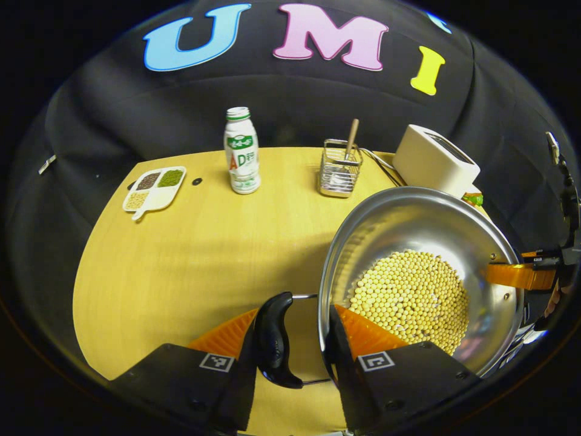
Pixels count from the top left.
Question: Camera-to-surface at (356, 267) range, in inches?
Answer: 7

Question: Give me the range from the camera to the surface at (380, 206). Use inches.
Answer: 7

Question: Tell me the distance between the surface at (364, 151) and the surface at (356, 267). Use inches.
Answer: 21

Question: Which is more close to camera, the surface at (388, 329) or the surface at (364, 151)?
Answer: surface at (388, 329)

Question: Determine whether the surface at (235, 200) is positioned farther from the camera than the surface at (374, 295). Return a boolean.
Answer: true

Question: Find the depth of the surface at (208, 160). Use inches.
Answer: 20

